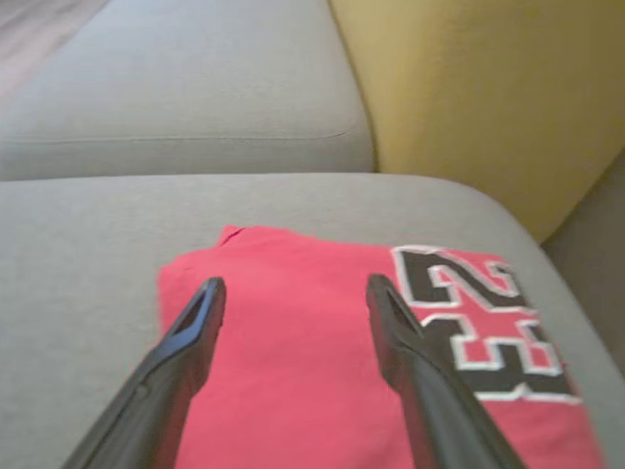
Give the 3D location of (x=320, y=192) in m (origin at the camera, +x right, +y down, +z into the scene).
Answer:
(0.007, -0.040, 0.345)

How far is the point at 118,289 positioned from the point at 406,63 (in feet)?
1.32

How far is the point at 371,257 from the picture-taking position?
8.07 inches

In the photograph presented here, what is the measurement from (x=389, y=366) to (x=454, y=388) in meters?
0.02

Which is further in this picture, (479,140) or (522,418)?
(479,140)

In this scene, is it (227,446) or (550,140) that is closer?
(227,446)

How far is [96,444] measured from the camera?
0.05 metres

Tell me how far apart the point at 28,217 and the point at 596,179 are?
0.67m

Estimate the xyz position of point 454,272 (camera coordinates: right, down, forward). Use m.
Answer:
(0.080, 0.022, 0.201)

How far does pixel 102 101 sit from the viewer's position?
1.548 ft

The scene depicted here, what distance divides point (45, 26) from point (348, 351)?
91.46 inches

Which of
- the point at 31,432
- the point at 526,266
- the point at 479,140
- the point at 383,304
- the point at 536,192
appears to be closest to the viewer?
the point at 383,304

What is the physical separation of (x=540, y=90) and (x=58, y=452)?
0.52m

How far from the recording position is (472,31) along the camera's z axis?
361 millimetres

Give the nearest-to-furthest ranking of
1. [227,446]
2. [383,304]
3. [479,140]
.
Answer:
[383,304]
[227,446]
[479,140]

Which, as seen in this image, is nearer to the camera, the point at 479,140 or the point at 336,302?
the point at 336,302

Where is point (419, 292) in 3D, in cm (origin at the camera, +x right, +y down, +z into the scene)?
(5.7, 3.1, 18.8)

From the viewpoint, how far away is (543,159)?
0.46 meters

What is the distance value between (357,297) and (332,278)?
1.7 centimetres

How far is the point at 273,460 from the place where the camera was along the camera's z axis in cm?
14.2

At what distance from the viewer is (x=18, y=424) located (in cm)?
17.0

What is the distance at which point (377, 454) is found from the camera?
0.15 m

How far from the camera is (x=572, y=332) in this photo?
261 mm
